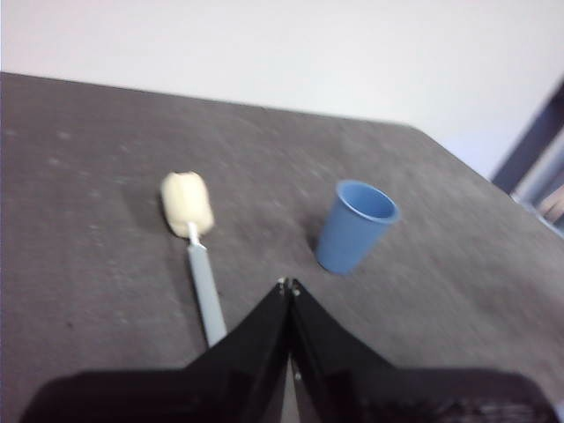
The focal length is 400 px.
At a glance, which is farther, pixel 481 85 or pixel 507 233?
pixel 481 85

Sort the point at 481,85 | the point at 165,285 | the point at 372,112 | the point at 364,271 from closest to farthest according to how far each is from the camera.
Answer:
1. the point at 165,285
2. the point at 364,271
3. the point at 372,112
4. the point at 481,85

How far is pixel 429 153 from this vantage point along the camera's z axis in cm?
104.9

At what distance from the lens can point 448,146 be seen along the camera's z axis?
1300mm

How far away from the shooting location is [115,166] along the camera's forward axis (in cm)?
54.8

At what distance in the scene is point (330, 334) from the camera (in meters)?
0.093

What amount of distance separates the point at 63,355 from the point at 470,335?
0.464m

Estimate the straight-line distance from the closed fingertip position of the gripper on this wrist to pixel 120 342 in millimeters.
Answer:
275

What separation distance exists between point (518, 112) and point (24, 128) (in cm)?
138.5

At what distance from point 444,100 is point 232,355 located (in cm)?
121.5

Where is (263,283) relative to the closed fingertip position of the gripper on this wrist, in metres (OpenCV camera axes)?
(-0.030, 0.057, 0.335)

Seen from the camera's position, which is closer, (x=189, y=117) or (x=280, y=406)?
(x=280, y=406)

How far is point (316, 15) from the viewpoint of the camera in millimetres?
819

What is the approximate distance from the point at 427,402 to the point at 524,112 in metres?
1.549

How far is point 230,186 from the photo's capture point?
24.04 inches

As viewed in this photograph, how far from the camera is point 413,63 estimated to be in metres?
1.013

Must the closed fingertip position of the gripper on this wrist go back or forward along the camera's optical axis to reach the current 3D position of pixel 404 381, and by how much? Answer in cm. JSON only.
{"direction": "back", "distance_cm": 7.8}

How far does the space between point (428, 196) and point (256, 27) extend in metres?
0.483

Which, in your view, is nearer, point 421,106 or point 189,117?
point 189,117

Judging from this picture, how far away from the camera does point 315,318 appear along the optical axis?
102mm

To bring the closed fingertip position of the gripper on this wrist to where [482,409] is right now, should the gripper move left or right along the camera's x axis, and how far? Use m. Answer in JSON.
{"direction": "right", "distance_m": 0.025}

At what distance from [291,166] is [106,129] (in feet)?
1.012

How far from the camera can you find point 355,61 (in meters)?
0.936

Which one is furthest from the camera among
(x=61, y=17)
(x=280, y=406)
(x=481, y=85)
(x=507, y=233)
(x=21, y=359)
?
(x=481, y=85)

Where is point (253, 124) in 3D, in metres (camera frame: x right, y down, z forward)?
(-0.072, -0.178, 0.816)

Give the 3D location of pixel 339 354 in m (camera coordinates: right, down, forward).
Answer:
(0.011, 0.030, 0.084)

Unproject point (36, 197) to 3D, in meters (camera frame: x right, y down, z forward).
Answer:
(-0.282, -0.016, 0.451)
